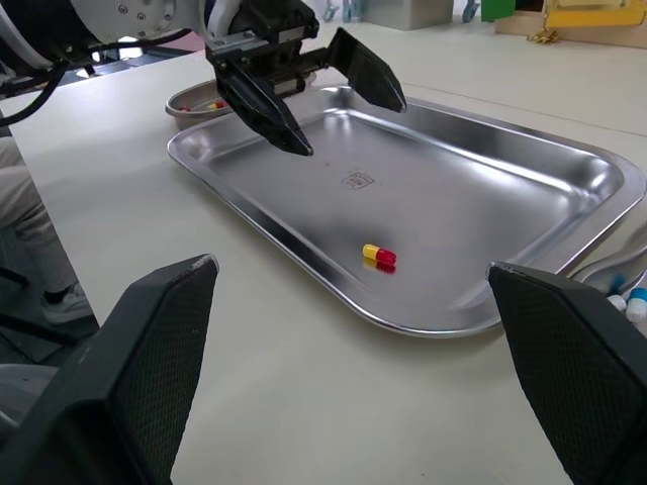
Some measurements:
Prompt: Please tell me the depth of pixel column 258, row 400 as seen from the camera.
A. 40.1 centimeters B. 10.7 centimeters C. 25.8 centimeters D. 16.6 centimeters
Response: D.

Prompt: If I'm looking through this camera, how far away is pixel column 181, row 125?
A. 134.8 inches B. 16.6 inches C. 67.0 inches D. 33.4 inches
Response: B.

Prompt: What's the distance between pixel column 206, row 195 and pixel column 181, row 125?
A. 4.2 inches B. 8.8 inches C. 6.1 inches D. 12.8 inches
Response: C.

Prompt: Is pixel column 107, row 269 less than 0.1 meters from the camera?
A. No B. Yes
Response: A.

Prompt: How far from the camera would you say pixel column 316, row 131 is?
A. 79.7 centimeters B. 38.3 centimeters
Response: B.

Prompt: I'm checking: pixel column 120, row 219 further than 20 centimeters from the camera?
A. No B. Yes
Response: B.

